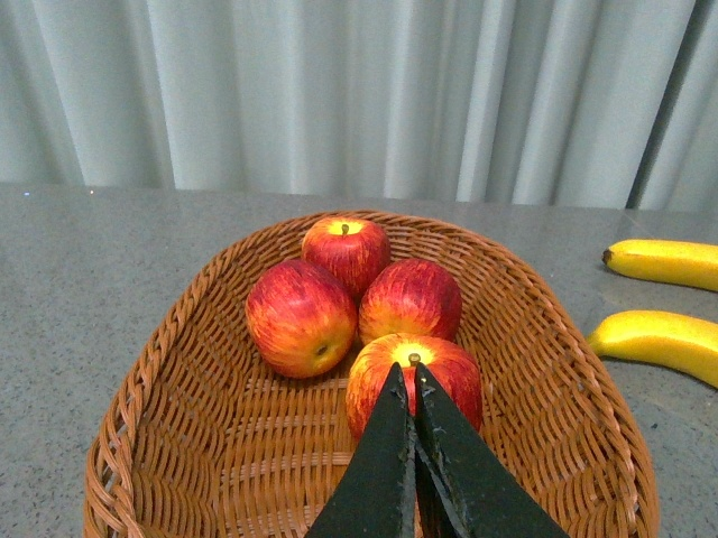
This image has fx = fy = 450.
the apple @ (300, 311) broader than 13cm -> no
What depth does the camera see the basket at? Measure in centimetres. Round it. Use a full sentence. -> As far as I can tell, the basket is 24cm from the camera.
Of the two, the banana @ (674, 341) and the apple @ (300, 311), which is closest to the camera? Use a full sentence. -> Out of the banana @ (674, 341) and the apple @ (300, 311), closest to the camera is the apple.
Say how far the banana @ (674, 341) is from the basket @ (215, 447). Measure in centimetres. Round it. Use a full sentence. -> The 3D distance between the banana @ (674, 341) and the basket @ (215, 447) comes to 32cm.
